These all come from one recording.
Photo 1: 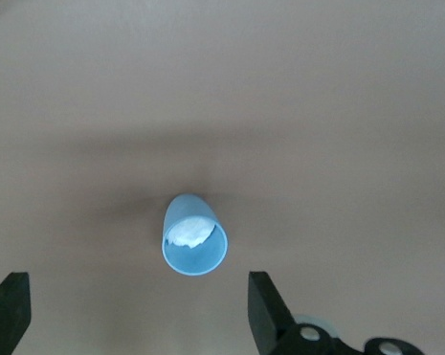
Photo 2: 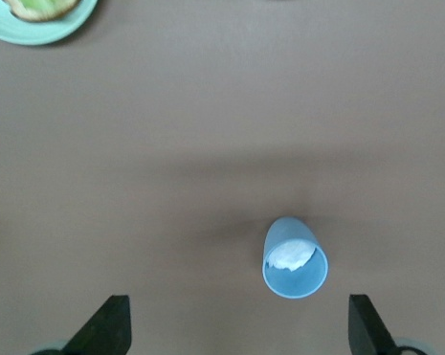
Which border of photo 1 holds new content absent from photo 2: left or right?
right
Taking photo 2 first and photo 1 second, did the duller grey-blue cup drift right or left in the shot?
left
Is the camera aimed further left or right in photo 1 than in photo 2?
right
